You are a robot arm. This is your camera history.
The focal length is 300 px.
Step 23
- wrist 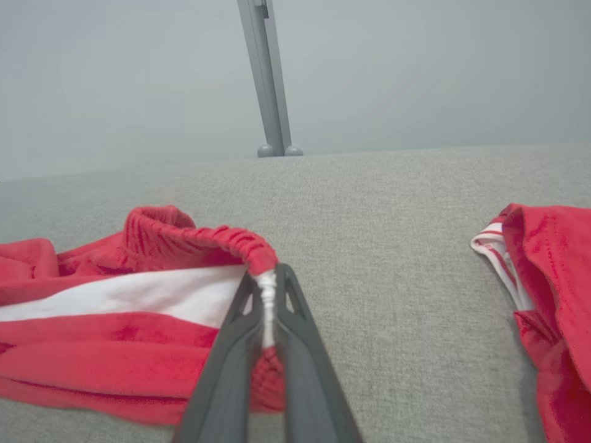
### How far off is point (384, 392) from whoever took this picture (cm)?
About 14.1 centimetres.

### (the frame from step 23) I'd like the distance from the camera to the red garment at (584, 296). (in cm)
That's 14.1 centimetres.

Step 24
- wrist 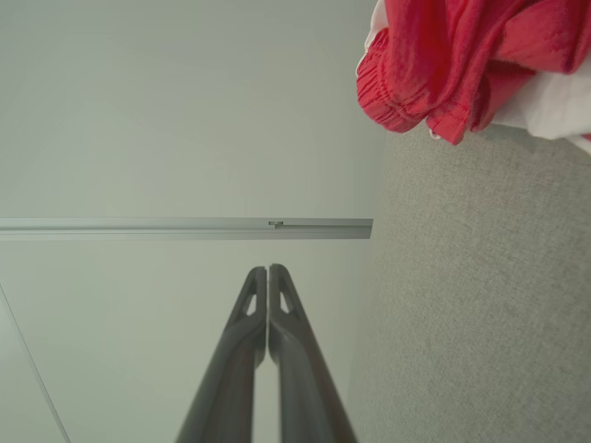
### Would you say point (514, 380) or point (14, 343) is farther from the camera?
Point (14, 343) is the farther one.

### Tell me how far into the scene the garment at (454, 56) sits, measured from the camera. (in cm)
The camera is 14.7 centimetres from the garment at (454, 56).

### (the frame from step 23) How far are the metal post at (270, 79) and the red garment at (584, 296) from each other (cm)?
Best guess: 59.1 centimetres.

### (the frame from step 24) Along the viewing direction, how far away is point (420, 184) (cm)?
Its depth is about 28.8 centimetres.

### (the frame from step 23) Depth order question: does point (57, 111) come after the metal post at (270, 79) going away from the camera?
Yes.

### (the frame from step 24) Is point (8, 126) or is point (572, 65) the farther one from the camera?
Point (8, 126).

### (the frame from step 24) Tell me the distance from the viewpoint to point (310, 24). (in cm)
60.1 centimetres.

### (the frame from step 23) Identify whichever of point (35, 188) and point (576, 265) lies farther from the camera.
Point (35, 188) is deeper.

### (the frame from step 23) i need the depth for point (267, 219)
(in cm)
It's 25.6 centimetres away.

